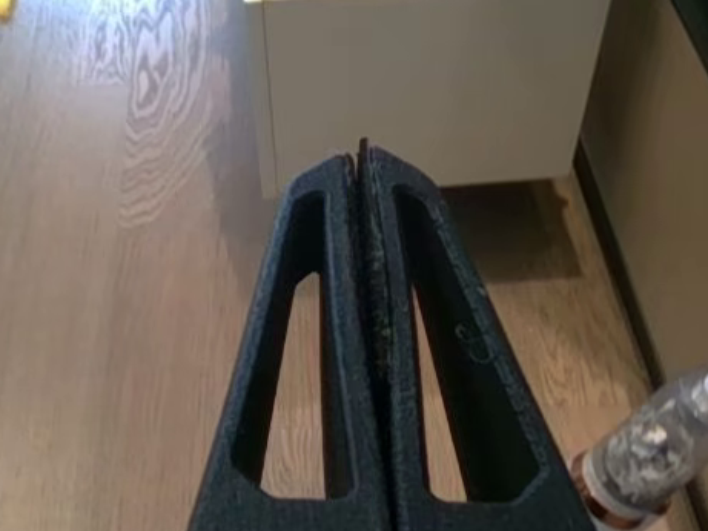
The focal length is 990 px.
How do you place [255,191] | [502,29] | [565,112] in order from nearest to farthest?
1. [502,29]
2. [565,112]
3. [255,191]

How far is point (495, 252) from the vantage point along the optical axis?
1.31 m

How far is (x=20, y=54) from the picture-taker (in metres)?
1.54

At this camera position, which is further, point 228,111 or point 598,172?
point 228,111

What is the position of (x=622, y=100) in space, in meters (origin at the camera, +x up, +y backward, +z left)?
(0.197, -1.191, -0.314)

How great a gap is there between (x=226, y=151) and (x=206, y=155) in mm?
30

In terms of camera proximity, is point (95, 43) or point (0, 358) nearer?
point (0, 358)

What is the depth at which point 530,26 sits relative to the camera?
1.06 meters

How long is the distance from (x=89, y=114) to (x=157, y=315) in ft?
1.32

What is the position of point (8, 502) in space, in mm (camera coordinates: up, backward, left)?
(-263, -1063, 386)

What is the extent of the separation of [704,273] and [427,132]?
344 mm

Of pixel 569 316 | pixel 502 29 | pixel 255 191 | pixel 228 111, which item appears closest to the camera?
pixel 502 29

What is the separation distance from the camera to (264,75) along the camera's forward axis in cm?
106.8

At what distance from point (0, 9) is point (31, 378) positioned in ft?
2.49

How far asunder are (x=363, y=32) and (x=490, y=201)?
407 mm

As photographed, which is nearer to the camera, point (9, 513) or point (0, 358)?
point (9, 513)

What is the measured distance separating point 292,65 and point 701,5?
41.4 cm

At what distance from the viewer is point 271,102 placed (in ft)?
3.60

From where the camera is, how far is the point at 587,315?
1.25 metres

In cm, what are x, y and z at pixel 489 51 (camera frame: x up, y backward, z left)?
(23.2, -107.5, -14.1)

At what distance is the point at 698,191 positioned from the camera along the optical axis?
1.01 metres

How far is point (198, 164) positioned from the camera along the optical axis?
139.6 centimetres

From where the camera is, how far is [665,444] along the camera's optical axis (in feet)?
2.64
